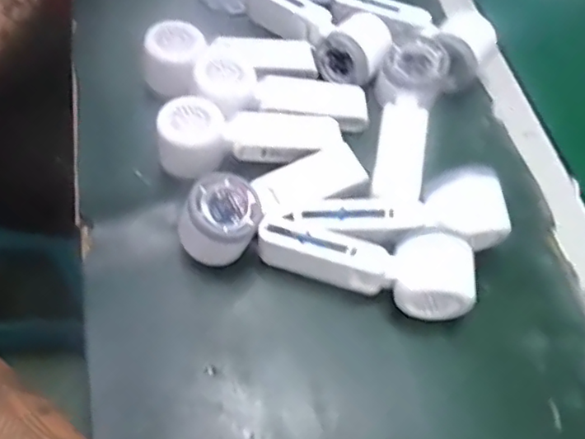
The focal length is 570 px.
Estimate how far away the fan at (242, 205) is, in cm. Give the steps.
Edges: (179, 242), (347, 145)
Actual size ≈ 16.1 cm
Size in the image = √((347 - 179)² + (242 - 145)²) = 194 px
Distance from the camera = focal length · actual size / size in the image = 570 · 16.1 / 194 = 47.3 cm
